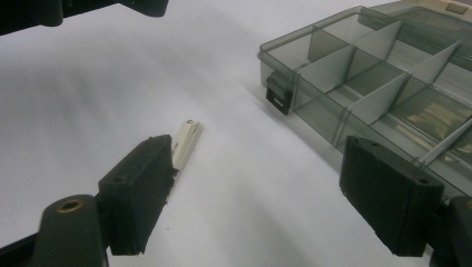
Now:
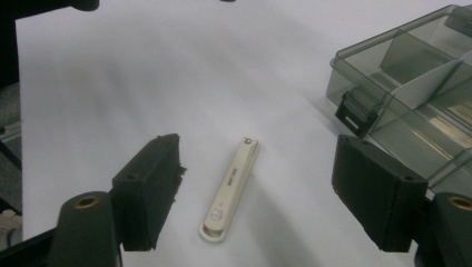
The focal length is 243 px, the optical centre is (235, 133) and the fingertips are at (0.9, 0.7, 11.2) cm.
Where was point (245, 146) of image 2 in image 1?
[186, 125]
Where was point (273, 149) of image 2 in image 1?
[213, 128]
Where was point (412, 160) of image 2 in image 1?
[323, 127]
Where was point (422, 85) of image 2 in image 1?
[328, 66]
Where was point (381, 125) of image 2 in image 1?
[302, 103]
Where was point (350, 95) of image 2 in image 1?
[272, 79]
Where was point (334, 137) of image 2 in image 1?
[267, 117]
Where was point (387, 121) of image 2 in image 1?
[307, 100]
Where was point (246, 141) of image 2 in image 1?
[188, 122]
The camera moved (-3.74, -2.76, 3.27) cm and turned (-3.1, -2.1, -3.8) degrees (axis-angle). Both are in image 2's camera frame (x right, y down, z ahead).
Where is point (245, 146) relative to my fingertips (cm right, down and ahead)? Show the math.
In image 1: (186, 125)
Lens distortion: small
Without the rotation = (186, 125) rotated by (3.1, 2.1, 3.8) degrees = (196, 109)
Shift in x = 196 - 245 = -49 px
Pixels from centre = 196 - 235 = -39 px
Depth = (focal length * move right - pixels from centre * move ahead) / shift = (243 * (-3.74) - (-39) * 3.27) / (-49) = (-908.82 - (-127.53)) / (-49) = -781.29 / (-49) = 15.9 cm
Right of the camera = (x - centre x) * depth / focal length = (245 - 235) * 15.9 / 243 = 0.7 cm
Down from the camera = (y - centre y) * depth / focal length = (146 - 133) * 15.9 / 243 = 0.9 cm
From the fingertips = (right, down, depth) - fingertips = (0.7, 0.9, 15.9) - (0.9, 0.7, 11.2) = (-0.2, 0.2, 4.7) cm
If I closed now, would that point be between the fingertips? no
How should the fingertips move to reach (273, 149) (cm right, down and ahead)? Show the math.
In image 1: (213, 128)
Lens distortion: small
Without the rotation = (213, 128) rotated by (3.1, 2.1, 3.8) degrees = (223, 114)
Shift in x = 223 - 273 = -50 px
Pixels from centre = 223 - 235 = -12 px
Depth = (focal length * move right - pixels from centre * move ahead) / shift = (243 * (-3.74) - (-12) * 3.27) / (-50) = (-908.82 - (-39.24)) / (-50) = -869.58 / (-50) = 17.4 cm
Right of the camera = (x - centre x) * depth / focal length = (273 - 235) * 17.4 / 243 = 2.7 cm
Down from the camera = (y - centre y) * depth / focal length = (149 - 133) * 17.4 / 243 = 1.1 cm
From the fingertips = (right, down, depth) - fingertips = (2.7, 1.1, 17.4) - (0.9, 0.7, 11.2) = (1.8, 0.4, 6.2) cm
If I closed now, would that point be between the fingertips? no
